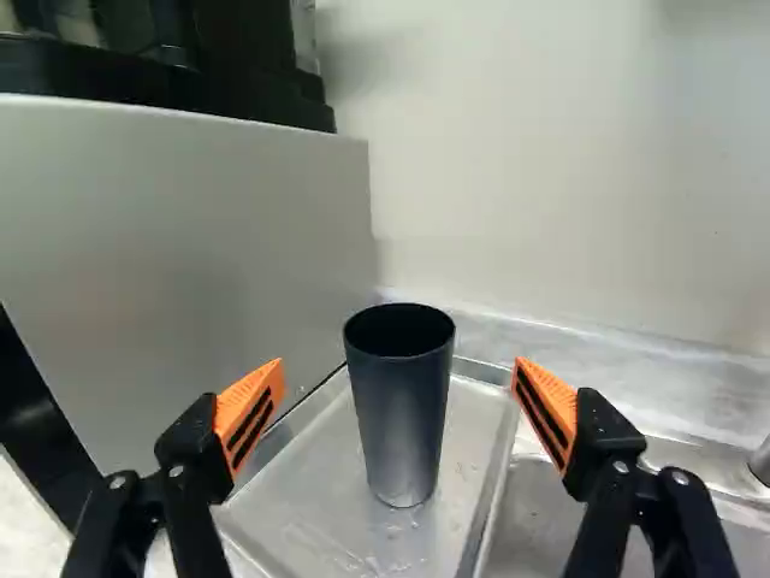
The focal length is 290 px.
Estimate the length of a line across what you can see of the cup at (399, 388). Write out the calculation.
Physical span ≈ 18.3 cm
Endpoints: (399, 304), (399, 507)
Span in pixels = 507 − 304 = 203 px
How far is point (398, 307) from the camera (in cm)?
23.8
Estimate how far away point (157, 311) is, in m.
0.197
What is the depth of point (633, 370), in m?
0.355
